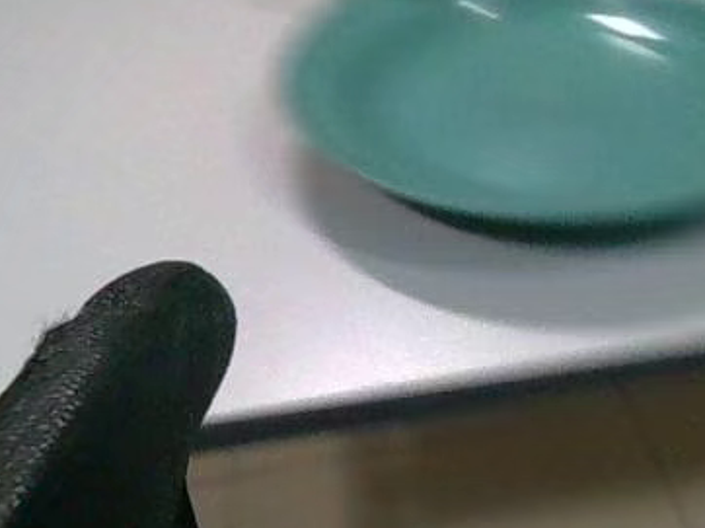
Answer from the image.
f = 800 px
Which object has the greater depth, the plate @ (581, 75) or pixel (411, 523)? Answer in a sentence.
Pixel (411, 523) is further away.

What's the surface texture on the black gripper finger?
Rough and grainy, with fine ridges

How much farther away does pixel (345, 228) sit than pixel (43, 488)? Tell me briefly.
23.9cm, approximately.

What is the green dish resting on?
The green dish is on a white tabletop.

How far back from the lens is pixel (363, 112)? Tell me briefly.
Roughly 34.3cm from the viewpoint.

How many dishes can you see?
There is one dish in view.

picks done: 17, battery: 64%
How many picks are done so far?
17 picks

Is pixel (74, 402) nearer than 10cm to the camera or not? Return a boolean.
True

